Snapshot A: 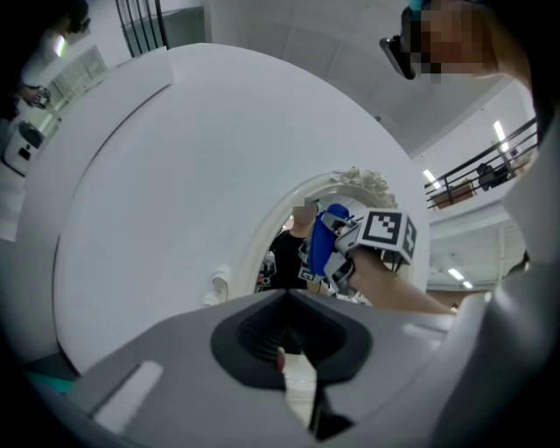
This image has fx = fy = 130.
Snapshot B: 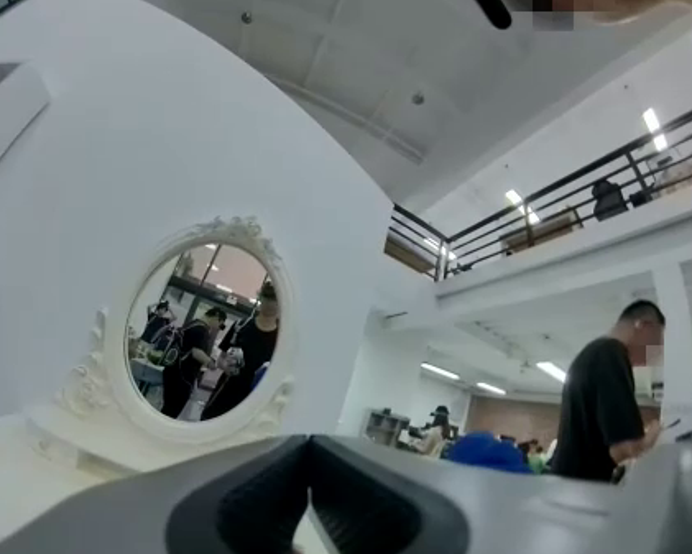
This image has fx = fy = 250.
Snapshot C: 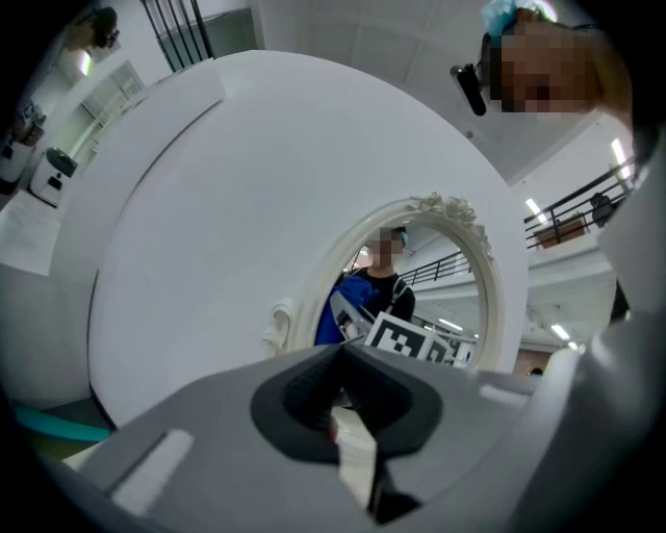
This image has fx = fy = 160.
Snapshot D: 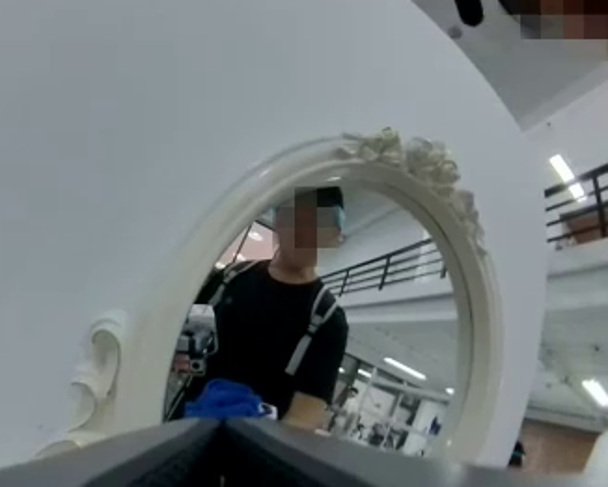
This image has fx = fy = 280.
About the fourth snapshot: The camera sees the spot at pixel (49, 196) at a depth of two hundred fifty-three millimetres.
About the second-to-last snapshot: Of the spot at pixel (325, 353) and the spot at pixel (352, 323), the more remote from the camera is the spot at pixel (352, 323).
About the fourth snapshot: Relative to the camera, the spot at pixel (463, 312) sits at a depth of four hundred seventy-three millimetres.
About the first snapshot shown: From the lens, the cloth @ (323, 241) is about two hundred ninety millimetres away.
